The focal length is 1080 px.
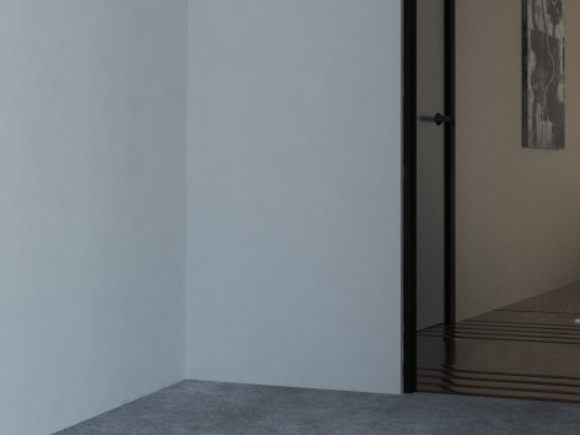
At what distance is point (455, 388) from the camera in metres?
3.61

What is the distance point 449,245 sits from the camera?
516cm

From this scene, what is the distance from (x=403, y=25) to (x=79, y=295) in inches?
52.8

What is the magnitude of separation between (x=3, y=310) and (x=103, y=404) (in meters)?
0.61

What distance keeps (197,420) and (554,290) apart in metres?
3.83

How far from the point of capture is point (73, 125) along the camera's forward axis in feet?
10.1

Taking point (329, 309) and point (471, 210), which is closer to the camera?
point (329, 309)

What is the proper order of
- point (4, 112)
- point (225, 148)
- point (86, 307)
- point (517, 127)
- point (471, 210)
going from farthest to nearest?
point (517, 127), point (471, 210), point (225, 148), point (86, 307), point (4, 112)

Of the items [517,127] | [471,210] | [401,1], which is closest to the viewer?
[401,1]

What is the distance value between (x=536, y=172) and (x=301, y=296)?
3.01 m

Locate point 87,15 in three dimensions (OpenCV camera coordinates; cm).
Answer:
(-59, -59, 313)

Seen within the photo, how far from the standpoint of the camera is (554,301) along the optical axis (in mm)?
5970

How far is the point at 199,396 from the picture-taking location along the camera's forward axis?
351 centimetres

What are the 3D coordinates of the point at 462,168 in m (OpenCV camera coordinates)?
(0.84, -0.24, 5.21)

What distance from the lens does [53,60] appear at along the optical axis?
2.97 metres

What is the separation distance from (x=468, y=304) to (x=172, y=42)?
7.66 ft

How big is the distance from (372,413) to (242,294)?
2.26 feet

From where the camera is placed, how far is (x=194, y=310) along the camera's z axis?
148 inches

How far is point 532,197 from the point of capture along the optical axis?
6.19 metres

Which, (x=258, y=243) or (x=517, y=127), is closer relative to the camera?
(x=258, y=243)

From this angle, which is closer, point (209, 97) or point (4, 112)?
point (4, 112)

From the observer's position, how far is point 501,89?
5.70 meters

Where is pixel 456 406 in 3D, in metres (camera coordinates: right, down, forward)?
(0.51, 0.58, 3.35)
